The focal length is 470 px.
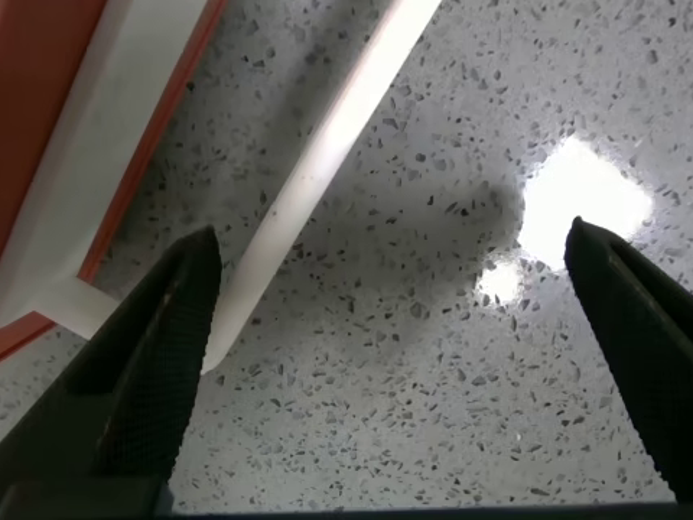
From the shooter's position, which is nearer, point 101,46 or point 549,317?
point 101,46

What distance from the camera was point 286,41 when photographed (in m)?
0.142

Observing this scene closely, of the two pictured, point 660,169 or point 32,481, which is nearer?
point 32,481

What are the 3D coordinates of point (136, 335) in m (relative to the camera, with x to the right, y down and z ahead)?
(-0.039, 0.014, 0.088)

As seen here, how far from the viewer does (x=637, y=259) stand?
0.100 m

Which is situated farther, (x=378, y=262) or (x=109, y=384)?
(x=378, y=262)

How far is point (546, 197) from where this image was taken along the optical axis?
0.150m

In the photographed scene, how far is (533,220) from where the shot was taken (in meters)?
0.152

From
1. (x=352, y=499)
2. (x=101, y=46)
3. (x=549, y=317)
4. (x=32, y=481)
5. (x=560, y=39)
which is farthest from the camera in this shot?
(x=352, y=499)

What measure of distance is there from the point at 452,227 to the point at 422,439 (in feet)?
0.273

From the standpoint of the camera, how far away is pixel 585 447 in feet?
0.574

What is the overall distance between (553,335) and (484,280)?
0.033 meters

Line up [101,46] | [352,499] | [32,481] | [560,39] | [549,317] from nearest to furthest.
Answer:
[32,481], [101,46], [560,39], [549,317], [352,499]

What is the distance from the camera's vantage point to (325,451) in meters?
0.182

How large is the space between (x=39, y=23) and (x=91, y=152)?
34 mm

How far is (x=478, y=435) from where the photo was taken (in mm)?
176

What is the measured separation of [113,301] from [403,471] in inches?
4.89

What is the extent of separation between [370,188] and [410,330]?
5.2 cm

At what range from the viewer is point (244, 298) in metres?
0.120

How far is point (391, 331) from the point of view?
0.166m

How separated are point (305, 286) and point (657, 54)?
0.132 m

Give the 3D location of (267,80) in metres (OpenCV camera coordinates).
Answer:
(-0.024, -0.056, 0.146)

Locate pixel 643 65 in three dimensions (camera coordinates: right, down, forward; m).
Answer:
(0.090, -0.059, 0.138)
